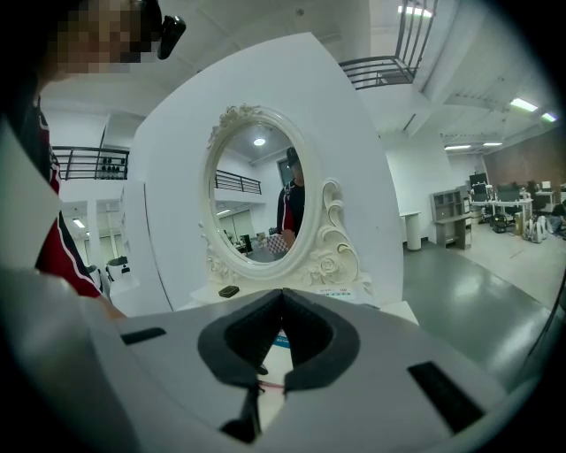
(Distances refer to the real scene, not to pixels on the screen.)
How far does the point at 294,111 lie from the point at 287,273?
547 mm

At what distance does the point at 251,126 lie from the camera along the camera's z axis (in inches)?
17.53

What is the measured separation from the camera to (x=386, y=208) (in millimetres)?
326

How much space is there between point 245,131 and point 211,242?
1.656 ft

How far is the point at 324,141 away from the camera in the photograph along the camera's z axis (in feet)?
1.178

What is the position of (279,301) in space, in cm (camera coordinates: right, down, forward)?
(-0.3, 6.0, 9.6)

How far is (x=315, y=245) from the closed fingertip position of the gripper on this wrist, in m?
0.290

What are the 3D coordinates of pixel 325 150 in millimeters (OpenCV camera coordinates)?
(128, -223, 362)

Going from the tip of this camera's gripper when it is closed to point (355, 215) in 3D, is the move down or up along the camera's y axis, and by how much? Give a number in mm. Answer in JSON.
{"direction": "up", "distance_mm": 80}

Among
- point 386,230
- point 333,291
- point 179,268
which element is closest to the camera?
point 333,291

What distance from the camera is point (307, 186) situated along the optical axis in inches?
14.34

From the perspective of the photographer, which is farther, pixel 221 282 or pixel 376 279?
pixel 221 282

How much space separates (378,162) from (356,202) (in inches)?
5.42

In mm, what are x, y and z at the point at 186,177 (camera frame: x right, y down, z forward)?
(-541, -264, 623)

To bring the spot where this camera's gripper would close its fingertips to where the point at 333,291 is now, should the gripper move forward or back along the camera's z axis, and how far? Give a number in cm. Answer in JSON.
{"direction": "forward", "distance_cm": 19.0}

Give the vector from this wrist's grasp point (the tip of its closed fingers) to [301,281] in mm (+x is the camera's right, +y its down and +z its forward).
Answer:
(65, 134, 308)

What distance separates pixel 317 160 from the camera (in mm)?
361

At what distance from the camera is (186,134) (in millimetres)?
604

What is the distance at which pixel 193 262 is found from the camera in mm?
687

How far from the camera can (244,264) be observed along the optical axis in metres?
0.509

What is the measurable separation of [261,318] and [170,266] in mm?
1236

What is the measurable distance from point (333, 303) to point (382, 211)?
366 mm

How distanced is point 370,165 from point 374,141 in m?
0.082

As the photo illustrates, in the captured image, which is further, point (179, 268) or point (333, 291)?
point (179, 268)

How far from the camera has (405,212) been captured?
7.344 ft

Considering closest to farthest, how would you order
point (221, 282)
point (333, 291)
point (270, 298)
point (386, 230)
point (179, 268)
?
point (270, 298) < point (333, 291) < point (386, 230) < point (221, 282) < point (179, 268)

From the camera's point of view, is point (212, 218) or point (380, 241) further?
point (212, 218)
